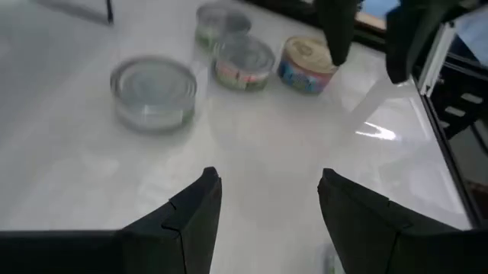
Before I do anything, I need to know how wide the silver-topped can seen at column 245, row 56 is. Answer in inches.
3.1

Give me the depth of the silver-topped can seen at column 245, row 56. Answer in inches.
12.8

